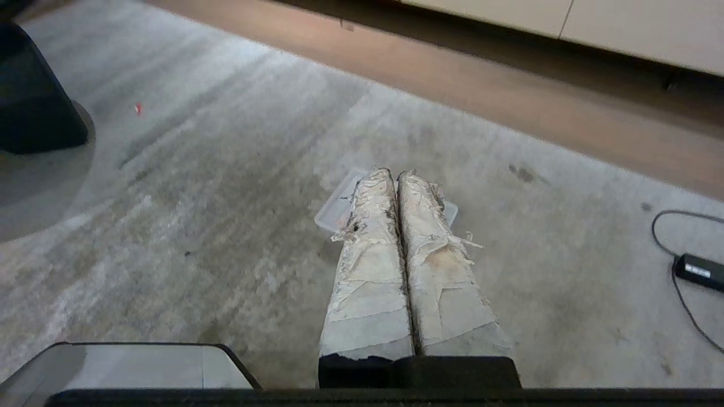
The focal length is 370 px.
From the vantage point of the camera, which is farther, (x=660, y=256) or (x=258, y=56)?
(x=258, y=56)

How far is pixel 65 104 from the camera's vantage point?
0.987 m

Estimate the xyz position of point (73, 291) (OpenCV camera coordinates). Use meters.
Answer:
(-0.630, 0.186, 0.790)

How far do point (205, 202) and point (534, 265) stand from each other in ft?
2.592

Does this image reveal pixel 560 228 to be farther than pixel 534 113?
No

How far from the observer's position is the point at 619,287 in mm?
729

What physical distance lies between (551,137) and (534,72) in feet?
1.018

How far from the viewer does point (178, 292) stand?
776mm

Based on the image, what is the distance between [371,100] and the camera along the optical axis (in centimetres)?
114.4

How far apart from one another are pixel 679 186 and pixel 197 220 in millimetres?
1181

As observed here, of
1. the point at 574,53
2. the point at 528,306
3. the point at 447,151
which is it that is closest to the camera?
the point at 528,306

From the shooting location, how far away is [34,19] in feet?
5.427

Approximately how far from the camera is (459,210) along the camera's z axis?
863 millimetres

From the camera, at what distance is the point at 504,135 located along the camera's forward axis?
1.010 metres

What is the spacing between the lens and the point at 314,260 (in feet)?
2.635

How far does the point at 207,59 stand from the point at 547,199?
1.256m

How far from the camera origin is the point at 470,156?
3.186 ft

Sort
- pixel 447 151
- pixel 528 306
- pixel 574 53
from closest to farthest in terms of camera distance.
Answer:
pixel 528 306 → pixel 447 151 → pixel 574 53

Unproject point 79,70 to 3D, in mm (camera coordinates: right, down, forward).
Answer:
(-1066, -514, 1364)

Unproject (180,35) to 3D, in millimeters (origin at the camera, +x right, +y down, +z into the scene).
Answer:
(-745, -702, 1487)

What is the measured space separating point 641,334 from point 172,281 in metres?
0.948

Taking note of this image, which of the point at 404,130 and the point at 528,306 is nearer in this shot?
the point at 528,306

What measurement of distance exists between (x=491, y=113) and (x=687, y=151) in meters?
0.507
